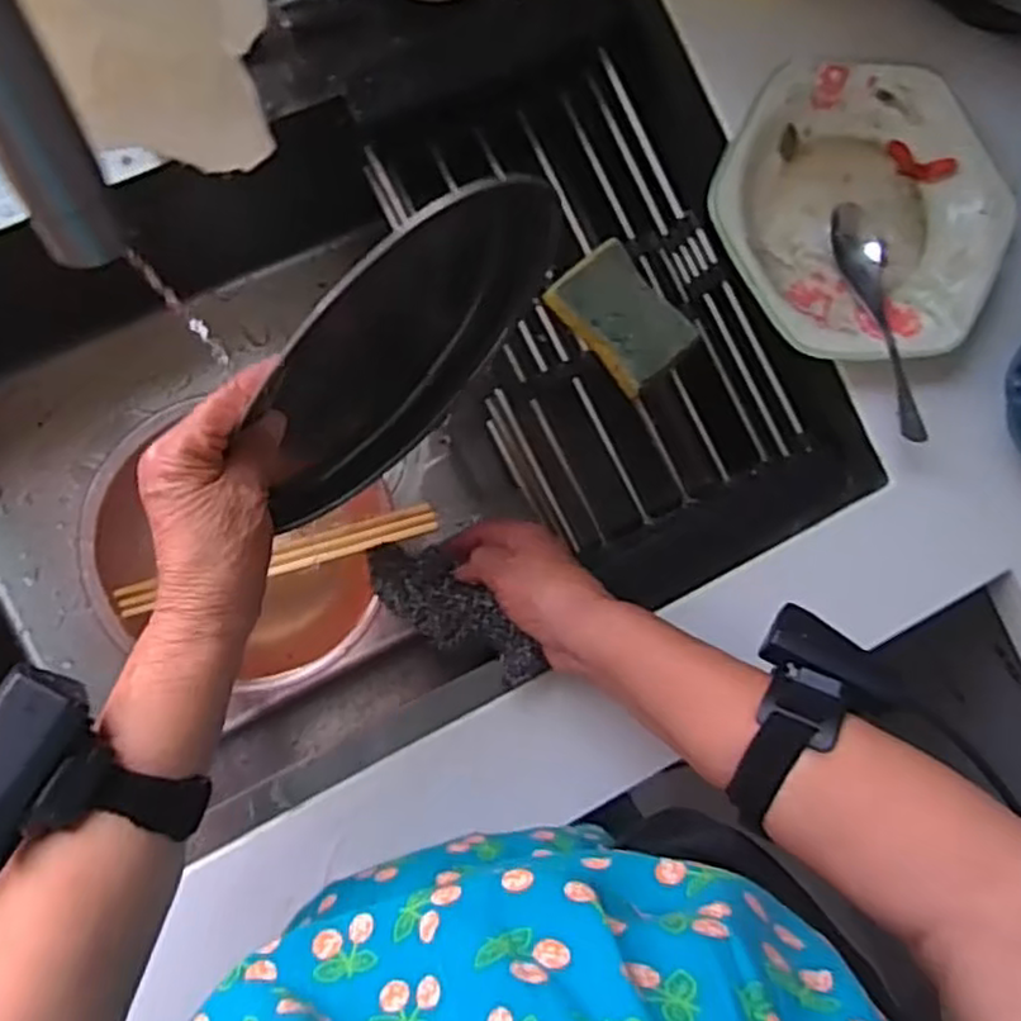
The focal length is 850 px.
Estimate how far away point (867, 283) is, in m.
0.533
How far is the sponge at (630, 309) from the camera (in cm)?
60.1
